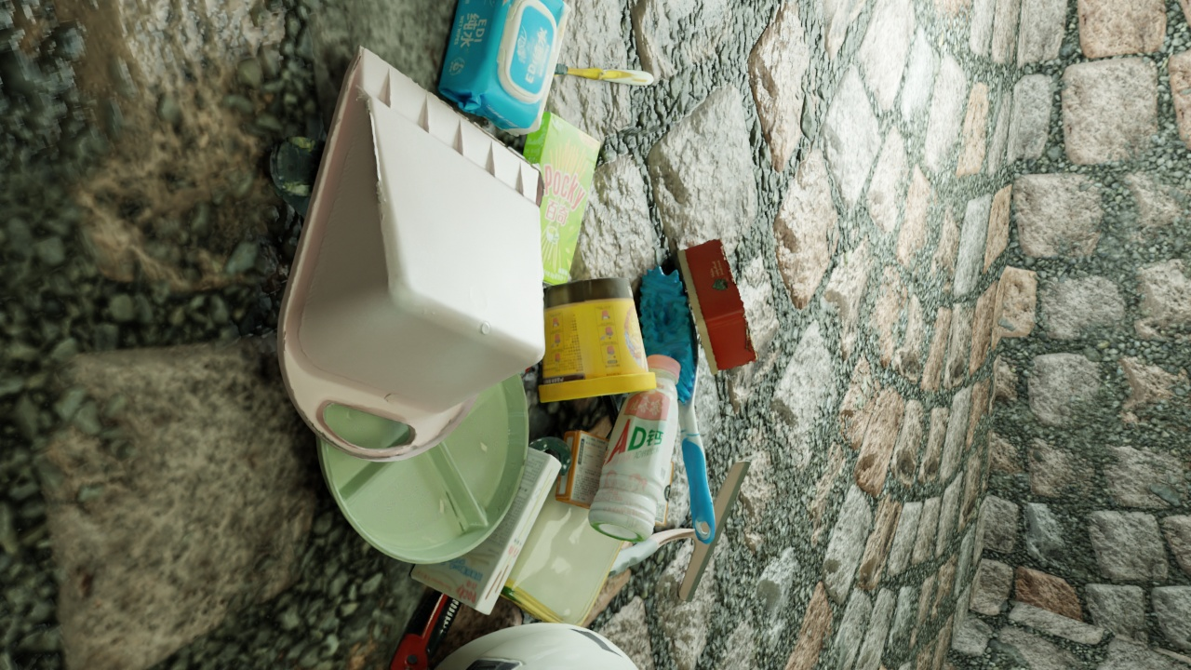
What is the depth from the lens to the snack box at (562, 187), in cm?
84.9
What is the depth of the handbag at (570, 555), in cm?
92.3
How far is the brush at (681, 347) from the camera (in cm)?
99.5
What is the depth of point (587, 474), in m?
0.921
